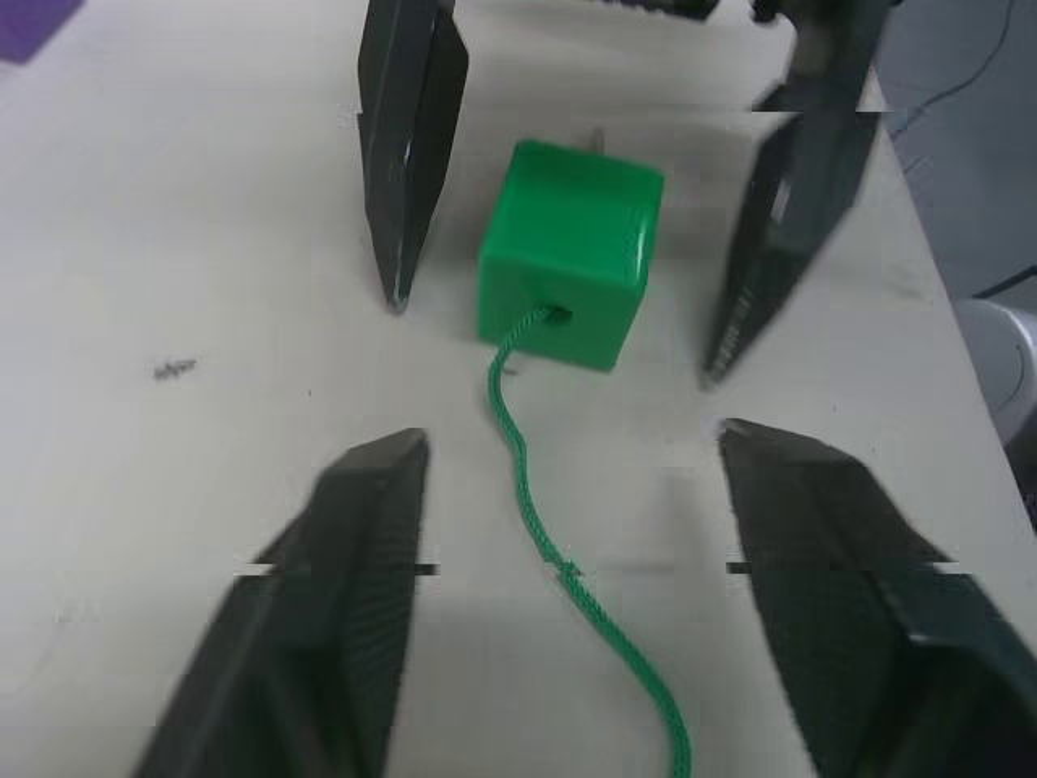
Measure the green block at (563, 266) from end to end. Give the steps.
Physical size ~ 3.8 cm
Endpoints: (541, 354), (591, 155)
Size in pixels = sqrt((591 - 541)**2 + (354 - 155)**2) = 205 px
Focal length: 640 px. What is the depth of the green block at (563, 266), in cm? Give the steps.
Depth = focal length * physical size / size in pixels = 640 * 3.8 / 205 = 11.9 cm
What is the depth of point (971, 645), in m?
0.06
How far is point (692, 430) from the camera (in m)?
0.12
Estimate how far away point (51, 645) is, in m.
0.09
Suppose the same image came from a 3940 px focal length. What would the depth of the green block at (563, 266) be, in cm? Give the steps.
Depth = focal length * physical size / size in pixels = 3940 * 3.8 / 205 = 73.0 cm
